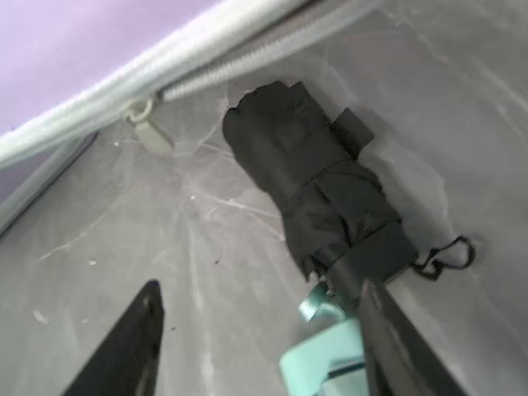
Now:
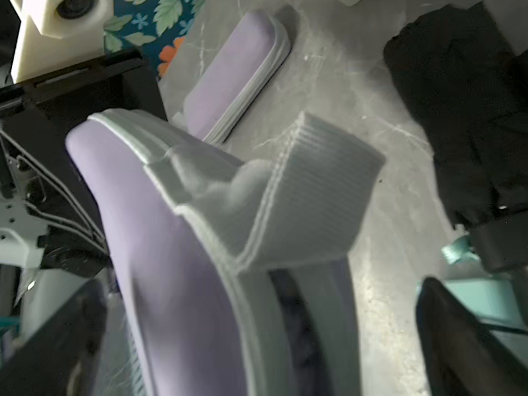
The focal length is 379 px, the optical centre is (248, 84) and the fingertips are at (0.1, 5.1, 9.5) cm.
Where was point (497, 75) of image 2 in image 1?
[323, 133]
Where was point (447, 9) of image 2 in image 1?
[277, 84]
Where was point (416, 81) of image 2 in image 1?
[262, 141]
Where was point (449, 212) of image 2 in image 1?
[303, 263]
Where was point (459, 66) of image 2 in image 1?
[294, 127]
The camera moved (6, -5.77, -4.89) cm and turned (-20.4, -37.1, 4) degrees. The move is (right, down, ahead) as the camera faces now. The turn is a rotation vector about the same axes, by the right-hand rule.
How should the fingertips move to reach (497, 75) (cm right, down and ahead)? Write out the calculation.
In image 1: (323, 133)
Lens distortion: small
With the camera's turn undone = (323, 133) rotated by (20.4, 37.1, -4) degrees = (684, -40)
Disparity in x = 684 - 497 = 187 px
Pixels from centre = 684 - 248 = 436 px
Depth = (focal length * move right - pixels from centre * move ahead) / disparity = (379 * 6 - 436 * (-4.89)) / 187 = (2274 - (-2132.04)) / 187 = 4406.04 / 187 = 23.6 cm
Right of the camera ≈ 15.4 cm
Down from the camera ≈ -0.5 cm
From the fingertips = (right, down, depth) - fingertips = (15.4, -0.5, 23.6) - (0.1, 5.1, 9.5) = (15.3, -5.6, 14.1) cm
Would the fingertips close on that exact spot? no
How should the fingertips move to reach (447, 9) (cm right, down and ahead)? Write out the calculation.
In image 1: (277, 84)
Lens distortion: small
With the camera's turn undone = (277, 84) rotated by (20.4, 37.1, -4) degrees = (597, -103)
Disparity in x = 597 - 447 = 150 px
Pixels from centre = 597 - 248 = 349 px
Depth = (focal length * move right - pixels from centre * move ahead) / disparity = (379 * 6 - 349 * (-4.89)) / 150 = (2274 - (-1706.61)) / 150 = 3980.61 / 150 = 26.5 cm
Right of the camera ≈ 13.8 cm
Down from the camera ≈ -4.9 cm
From the fingertips = (right, down, depth) - fingertips = (13.8, -4.9, 26.5) - (0.1, 5.1, 9.5) = (13.7, -10.0, 17.0) cm
Would the fingertips close on that exact spot? no
